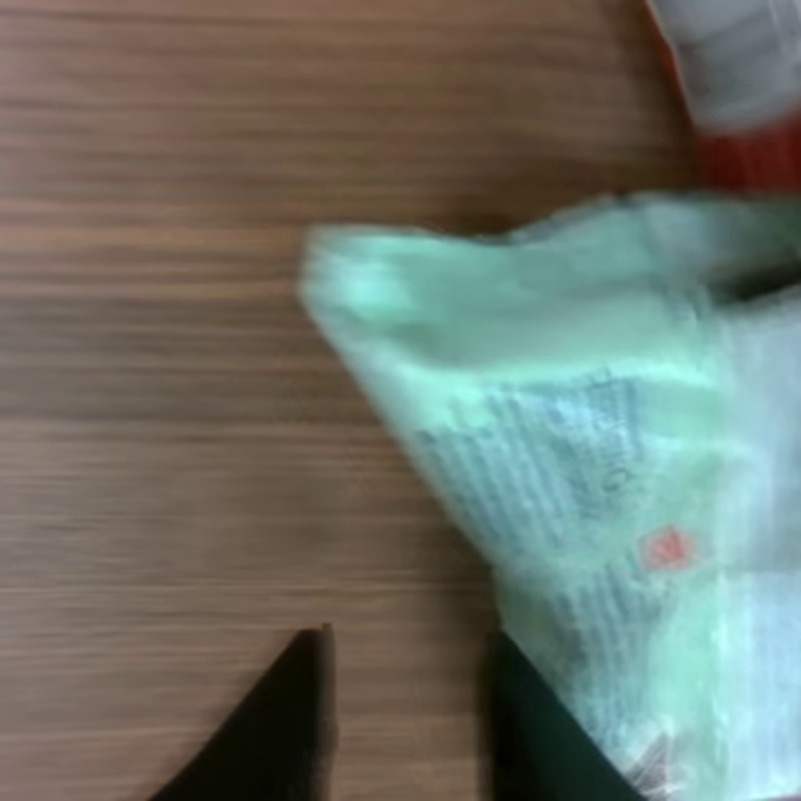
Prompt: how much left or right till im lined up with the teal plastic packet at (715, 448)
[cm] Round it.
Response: It comes to 4 cm to the right.

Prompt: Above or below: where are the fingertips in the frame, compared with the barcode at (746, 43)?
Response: The fingertips appear below the barcode at (746, 43) in the frame.

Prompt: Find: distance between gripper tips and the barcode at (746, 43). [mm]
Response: 88 mm from the fingertips.

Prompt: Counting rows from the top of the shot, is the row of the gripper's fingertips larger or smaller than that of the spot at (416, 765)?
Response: The row number is smaller for the gripper's fingertips.

